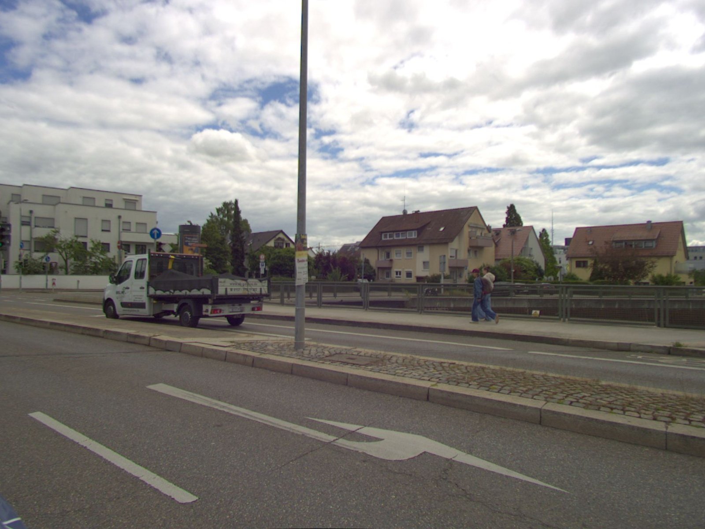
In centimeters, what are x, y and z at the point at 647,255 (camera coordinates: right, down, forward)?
(3451, -97, 5398)

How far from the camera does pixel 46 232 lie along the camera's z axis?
50.0 metres

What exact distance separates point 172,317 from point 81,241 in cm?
4858

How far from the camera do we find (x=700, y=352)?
9223 mm

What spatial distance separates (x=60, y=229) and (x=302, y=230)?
55.5m

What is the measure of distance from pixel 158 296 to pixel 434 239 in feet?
158

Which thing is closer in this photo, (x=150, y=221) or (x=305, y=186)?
(x=305, y=186)

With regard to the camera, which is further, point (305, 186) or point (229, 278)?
point (229, 278)

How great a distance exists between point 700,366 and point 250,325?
1039cm

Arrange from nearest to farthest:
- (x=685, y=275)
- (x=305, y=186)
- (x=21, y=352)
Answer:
1. (x=305, y=186)
2. (x=21, y=352)
3. (x=685, y=275)

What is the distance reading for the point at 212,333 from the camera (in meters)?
9.82

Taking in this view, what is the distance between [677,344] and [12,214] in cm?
6196

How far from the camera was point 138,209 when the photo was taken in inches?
2311

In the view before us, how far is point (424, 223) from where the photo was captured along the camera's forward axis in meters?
62.8

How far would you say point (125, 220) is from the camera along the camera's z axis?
56092 mm

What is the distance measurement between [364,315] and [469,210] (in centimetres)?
4721

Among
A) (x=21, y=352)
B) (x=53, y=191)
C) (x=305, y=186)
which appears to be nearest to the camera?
(x=305, y=186)

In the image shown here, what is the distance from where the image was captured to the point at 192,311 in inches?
499

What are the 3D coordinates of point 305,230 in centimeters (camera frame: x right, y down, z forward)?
(-80, -55, 736)

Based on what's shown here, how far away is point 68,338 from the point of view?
999 centimetres

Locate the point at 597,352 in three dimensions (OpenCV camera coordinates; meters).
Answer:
(5.18, 1.81, 9.70)

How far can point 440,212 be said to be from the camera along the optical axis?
207ft
